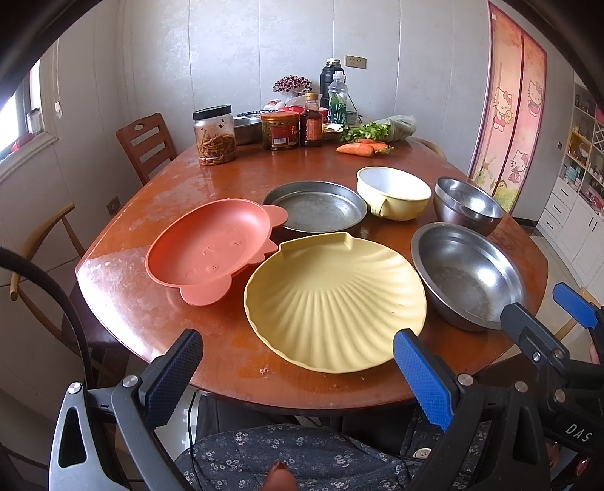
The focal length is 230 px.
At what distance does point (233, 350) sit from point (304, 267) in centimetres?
10.3

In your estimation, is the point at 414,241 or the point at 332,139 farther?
the point at 332,139

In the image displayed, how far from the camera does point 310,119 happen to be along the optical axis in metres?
0.505

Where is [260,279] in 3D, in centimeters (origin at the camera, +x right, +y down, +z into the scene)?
(-3.4, 1.3, 19.8)

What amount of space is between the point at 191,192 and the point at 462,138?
69.27 inches

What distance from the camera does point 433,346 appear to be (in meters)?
0.170

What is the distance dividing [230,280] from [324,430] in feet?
0.725

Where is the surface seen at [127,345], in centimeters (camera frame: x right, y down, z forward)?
(-16.5, 7.7, 16.7)

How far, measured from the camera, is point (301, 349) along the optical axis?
0.541 feet

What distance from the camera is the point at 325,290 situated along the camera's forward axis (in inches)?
8.31

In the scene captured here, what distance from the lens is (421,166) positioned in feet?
1.645

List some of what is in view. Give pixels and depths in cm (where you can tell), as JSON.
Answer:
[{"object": "handle", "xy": [378, 206], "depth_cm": 26.9}, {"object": "curtained doorway", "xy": [510, 113]}, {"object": "round wooden table", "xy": [211, 340], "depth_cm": 18.0}, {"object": "large steel bowl", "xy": [468, 276], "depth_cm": 22.6}, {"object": "flat metal pan", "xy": [315, 208], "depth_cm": 32.4}, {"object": "small steel bowl", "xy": [466, 206]}]

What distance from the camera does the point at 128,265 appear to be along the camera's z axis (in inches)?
9.64

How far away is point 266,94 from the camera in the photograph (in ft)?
3.326

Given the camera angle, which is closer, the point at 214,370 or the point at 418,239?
the point at 214,370

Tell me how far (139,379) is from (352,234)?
0.250 metres

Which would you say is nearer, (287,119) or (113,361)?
(287,119)

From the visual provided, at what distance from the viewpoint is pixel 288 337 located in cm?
17.3
